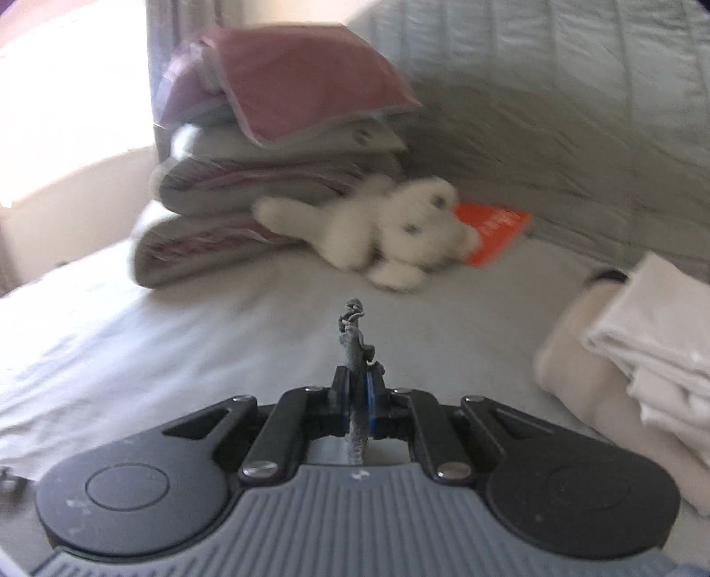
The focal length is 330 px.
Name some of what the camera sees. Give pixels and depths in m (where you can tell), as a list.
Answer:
- white plush toy [377,231]: 0.448 m
- grey sweater [353,342]
- orange card [493,231]: 0.471 m

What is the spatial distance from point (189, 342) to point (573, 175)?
1.949 feet

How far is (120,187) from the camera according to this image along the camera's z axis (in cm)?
171.2

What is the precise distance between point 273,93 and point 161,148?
6.088 feet

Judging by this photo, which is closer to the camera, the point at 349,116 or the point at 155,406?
the point at 155,406

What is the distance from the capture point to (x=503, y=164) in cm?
51.7

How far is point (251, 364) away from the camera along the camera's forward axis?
31.3cm

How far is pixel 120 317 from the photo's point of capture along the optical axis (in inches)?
17.67

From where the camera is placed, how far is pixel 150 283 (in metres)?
0.54

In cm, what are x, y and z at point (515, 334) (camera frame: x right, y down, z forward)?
(15.4, 3.8, 29.6)

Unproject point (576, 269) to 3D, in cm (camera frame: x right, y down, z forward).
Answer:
(28.8, -3.4, 36.5)

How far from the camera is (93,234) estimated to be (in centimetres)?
167.6

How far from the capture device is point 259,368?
306mm

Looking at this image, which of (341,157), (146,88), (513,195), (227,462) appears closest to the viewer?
(227,462)

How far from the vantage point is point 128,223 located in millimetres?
1798

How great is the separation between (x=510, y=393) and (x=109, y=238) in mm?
2398

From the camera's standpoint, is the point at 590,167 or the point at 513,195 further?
the point at 513,195

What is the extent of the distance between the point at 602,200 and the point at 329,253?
42.4 centimetres
